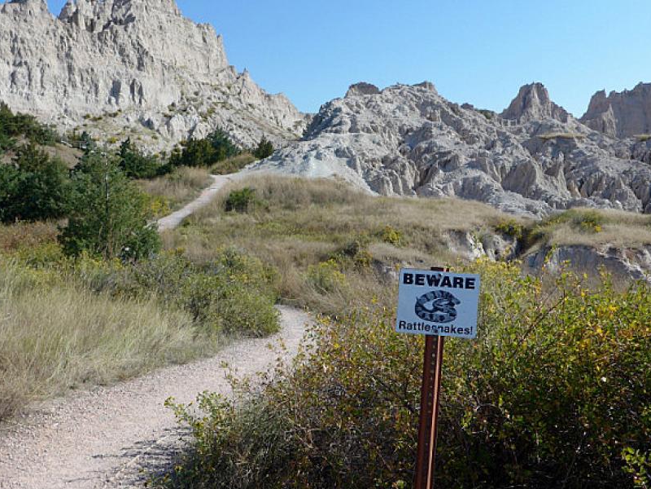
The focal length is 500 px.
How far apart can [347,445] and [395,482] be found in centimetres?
46

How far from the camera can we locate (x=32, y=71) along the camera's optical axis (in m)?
59.8

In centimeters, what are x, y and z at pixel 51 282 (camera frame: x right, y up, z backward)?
(-402, -56, -729)

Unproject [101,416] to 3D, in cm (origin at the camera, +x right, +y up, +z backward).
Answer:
(-196, -151, -435)

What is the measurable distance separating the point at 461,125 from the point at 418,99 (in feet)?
17.7

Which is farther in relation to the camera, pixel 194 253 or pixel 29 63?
pixel 29 63

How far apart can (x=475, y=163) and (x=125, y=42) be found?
61.1 meters

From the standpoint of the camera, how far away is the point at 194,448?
140 inches

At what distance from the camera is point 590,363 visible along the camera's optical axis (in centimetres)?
250

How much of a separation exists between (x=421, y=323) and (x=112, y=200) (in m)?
8.87

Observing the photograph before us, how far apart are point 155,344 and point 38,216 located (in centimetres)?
1689

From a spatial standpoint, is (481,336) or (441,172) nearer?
(481,336)

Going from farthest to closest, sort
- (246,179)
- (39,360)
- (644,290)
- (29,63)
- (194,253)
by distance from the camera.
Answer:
(29,63) → (246,179) → (194,253) → (39,360) → (644,290)

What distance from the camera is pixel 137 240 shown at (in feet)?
34.3

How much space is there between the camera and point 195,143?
38.0 metres

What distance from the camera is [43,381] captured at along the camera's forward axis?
4487 millimetres

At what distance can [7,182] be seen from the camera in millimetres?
20538

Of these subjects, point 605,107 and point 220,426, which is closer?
point 220,426

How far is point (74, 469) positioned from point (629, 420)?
3461 millimetres

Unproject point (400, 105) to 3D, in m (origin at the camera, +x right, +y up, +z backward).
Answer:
(6.21, 11.45, -41.10)

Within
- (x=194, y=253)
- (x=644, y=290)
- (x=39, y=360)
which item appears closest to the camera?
(x=644, y=290)

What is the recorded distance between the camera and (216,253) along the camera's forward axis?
13582mm

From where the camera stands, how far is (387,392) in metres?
3.04
